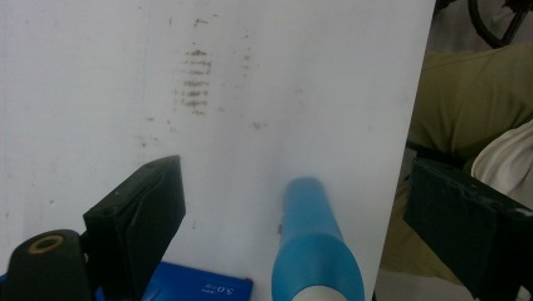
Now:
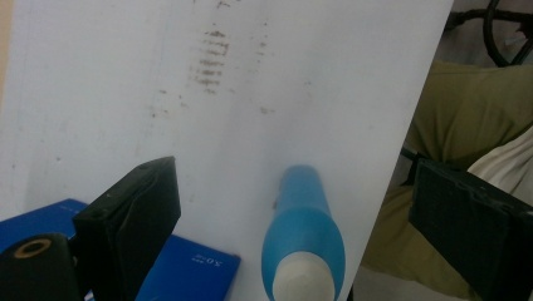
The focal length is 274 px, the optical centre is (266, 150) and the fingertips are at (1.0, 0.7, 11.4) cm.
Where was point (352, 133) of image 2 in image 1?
[352, 138]
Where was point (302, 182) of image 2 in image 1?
[306, 196]
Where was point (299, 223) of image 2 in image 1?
[308, 253]
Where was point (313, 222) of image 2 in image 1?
[323, 250]
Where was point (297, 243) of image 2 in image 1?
[308, 277]
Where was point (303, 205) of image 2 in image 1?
[310, 229]
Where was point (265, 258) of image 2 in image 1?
[276, 295]
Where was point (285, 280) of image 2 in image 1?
out of view
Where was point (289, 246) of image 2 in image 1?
[300, 280]
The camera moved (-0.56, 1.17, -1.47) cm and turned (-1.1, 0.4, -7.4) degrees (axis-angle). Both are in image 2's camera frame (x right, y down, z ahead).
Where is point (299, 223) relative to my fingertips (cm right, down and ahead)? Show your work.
In image 1: (308, 253)
Lens distortion: small
Corrected for the turn = (308, 253) rotated by (1.1, -0.4, 7.4) degrees = (293, 251)
Shift in y = 251 - 223 = 28 px
Pixels from centre = 251 - 150 = 101 px
Depth = (focal length * move down - pixels from centre * move ahead) / shift = (274 * 1.17 - 101 * (-1.47)) / 28 = (320.58 - (-148.47)) / 28 = 469.05 / 28 = 16.8 cm
Right of the camera = (x - centre x) * depth / focal length = (299 - 266) * 16.8 / 274 = 2.0 cm
Down from the camera = (y - centre y) * depth / focal length = (223 - 150) * 16.8 / 274 = 4.5 cm
From the fingertips = (right, down, depth) - fingertips = (2.0, 4.5, 16.8) - (1.0, 0.7, 11.4) = (1.0, 3.8, 5.4) cm
Between the fingers? no
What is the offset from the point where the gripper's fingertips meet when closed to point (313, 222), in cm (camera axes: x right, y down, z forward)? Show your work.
In image 1: (323, 250)
Lens distortion: small
Corrected for the turn = (323, 250) rotated by (1.1, -0.4, 7.4) degrees = (308, 250)
Shift in y = 250 - 222 = 28 px
Pixels from centre = 250 - 150 = 100 px
Depth = (focal length * move down - pixels from centre * move ahead) / shift = (274 * 1.17 - 100 * (-1.47)) / 28 = (320.58 - (-147)) / 28 = 467.58 / 28 = 16.7 cm
Right of the camera = (x - centre x) * depth / focal length = (313 - 266) * 16.7 / 274 = 2.9 cm
Down from the camera = (y - centre y) * depth / focal length = (222 - 150) * 16.7 / 274 = 4.4 cm
From the fingertips = (right, down, depth) - fingertips = (2.9, 4.4, 16.7) - (1.0, 0.7, 11.4) = (1.9, 3.7, 5.3) cm
Between the fingers? no
